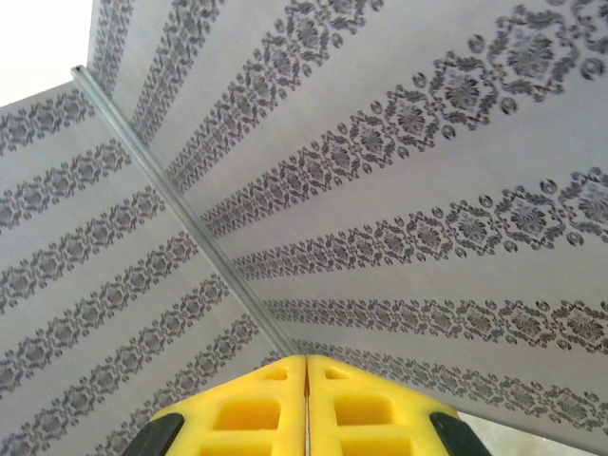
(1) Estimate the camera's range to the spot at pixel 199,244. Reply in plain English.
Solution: The distance from the camera to the spot at pixel 199,244 is 953 millimeters.
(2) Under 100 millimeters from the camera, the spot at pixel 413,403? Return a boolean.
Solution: true
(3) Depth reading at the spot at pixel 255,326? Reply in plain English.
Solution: Measured from the camera, the spot at pixel 255,326 is 1006 millimeters away.
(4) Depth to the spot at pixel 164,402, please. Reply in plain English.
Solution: Seen from the camera, the spot at pixel 164,402 lies at a depth of 867 millimeters.
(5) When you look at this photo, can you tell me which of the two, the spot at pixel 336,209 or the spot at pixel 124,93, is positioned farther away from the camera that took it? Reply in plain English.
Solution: When the spot at pixel 336,209 and the spot at pixel 124,93 are compared by camera distance, the farther is the spot at pixel 124,93.
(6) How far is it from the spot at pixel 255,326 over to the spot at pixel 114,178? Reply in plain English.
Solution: The distance from the spot at pixel 255,326 to the spot at pixel 114,178 is 511 millimeters.
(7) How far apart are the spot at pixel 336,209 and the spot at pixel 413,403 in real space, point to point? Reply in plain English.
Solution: Measured in 3D, the distance from the spot at pixel 336,209 to the spot at pixel 413,403 is 483 millimeters.
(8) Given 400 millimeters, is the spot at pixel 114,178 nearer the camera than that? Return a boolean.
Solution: false
